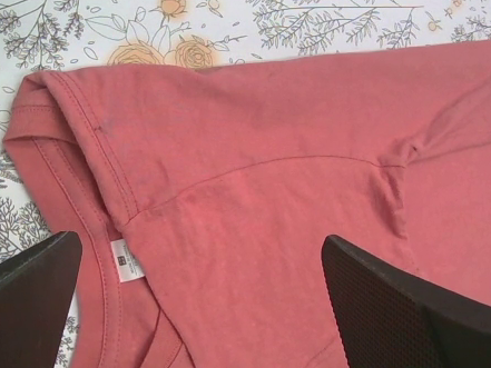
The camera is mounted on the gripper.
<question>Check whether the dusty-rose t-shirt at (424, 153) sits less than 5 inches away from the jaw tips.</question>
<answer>No.</answer>
